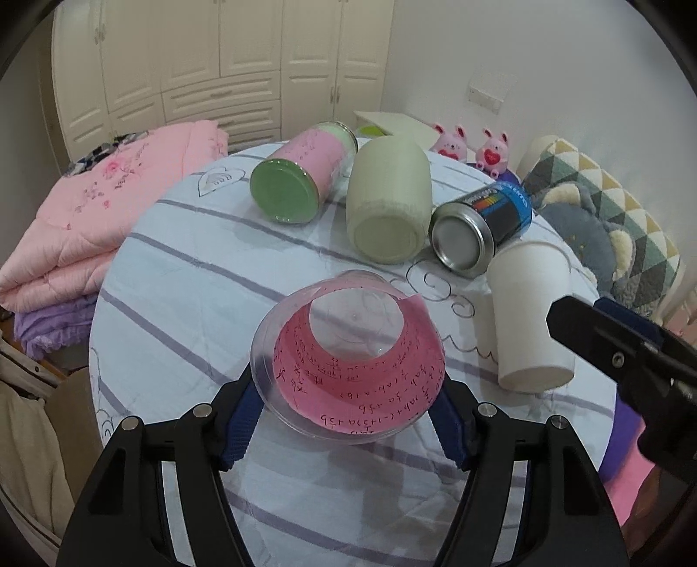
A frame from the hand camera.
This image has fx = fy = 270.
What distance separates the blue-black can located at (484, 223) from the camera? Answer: The distance from the camera to the blue-black can located at (484, 223) is 173 mm.
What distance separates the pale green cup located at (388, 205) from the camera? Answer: The distance from the camera to the pale green cup located at (388, 205) is 176 mm.
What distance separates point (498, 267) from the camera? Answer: The distance from the camera to point (498, 267) is 165 mm.
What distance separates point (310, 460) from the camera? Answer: The distance from the camera to point (310, 460) is 115 mm.
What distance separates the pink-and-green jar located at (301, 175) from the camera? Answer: The distance from the camera to the pink-and-green jar located at (301, 175) is 195 mm.
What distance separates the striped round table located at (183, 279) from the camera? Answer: The distance from the camera to the striped round table located at (183, 279) is 184 mm.
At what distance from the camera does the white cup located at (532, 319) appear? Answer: Looking through the camera, the white cup located at (532, 319) is about 127 mm away.
